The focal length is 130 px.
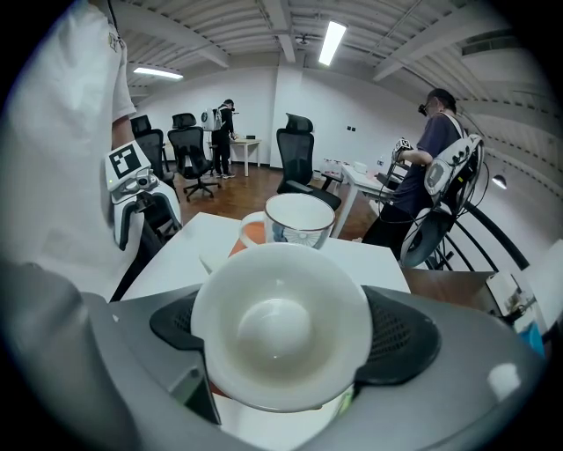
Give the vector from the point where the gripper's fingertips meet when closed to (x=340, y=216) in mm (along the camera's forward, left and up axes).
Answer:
(1083, -574, 93)

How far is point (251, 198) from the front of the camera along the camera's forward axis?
2308 millimetres

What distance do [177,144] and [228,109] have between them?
1.384 metres

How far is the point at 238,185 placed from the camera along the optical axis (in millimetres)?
2687

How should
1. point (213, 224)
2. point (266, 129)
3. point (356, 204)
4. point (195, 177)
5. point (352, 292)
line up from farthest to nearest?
point (266, 129) > point (356, 204) > point (195, 177) > point (213, 224) > point (352, 292)

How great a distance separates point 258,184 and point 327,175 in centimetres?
176.1

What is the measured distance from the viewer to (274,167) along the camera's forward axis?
12.443 feet

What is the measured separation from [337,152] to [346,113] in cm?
109.6

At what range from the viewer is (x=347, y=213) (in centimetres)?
114.1

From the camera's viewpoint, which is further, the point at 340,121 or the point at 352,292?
the point at 340,121

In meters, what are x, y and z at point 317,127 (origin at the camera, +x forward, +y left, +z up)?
(3.048, -0.970, 2.470)

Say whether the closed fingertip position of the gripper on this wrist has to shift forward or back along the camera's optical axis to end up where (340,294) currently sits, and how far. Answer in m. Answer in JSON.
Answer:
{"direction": "back", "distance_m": 0.029}

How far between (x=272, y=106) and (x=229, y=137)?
1656 mm

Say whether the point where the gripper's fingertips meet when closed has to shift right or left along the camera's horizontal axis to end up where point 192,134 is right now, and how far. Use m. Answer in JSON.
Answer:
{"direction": "left", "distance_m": 1.186}

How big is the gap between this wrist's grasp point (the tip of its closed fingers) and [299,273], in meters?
0.028

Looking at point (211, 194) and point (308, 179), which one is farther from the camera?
point (211, 194)

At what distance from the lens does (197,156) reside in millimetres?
1656

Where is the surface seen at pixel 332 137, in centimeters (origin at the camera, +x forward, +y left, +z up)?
(312.0, -138.6, 222.2)

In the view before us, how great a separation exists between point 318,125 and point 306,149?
8.210 ft

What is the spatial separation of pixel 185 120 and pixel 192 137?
0.260 m

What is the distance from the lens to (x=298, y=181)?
53.98 inches

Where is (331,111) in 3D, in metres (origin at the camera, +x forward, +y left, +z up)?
(2.745, -1.307, 2.811)

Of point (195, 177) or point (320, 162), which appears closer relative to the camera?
point (195, 177)

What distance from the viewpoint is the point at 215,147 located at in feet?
7.081

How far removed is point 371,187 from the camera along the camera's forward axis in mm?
966

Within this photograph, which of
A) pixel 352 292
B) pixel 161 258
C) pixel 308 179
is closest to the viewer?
pixel 352 292

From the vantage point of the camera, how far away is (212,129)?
2.121m
